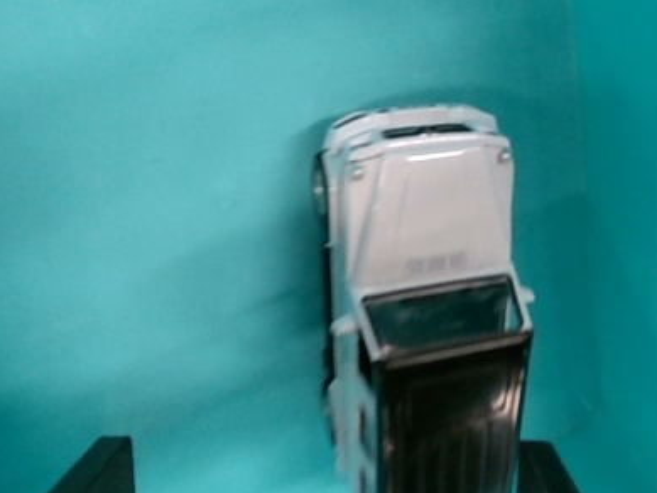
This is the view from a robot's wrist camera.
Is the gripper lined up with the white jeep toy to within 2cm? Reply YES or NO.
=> NO
